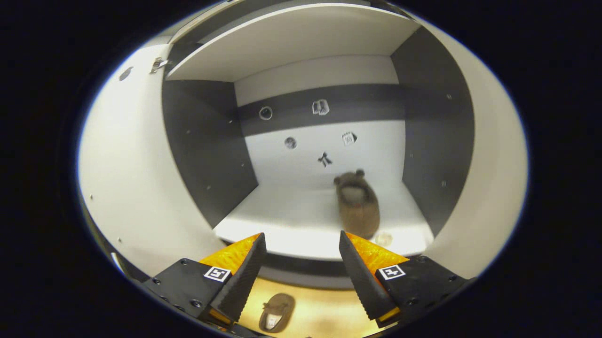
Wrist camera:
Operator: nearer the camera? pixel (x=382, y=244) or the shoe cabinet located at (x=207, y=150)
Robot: It's pixel (x=382, y=244).
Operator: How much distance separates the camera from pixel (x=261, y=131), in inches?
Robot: Close to 17.6 in.
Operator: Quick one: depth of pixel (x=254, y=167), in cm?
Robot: 51.8 cm from the camera.
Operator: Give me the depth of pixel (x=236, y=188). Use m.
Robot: That's 0.425 m.
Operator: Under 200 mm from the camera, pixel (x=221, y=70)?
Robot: Nope.
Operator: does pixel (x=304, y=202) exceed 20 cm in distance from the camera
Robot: Yep.
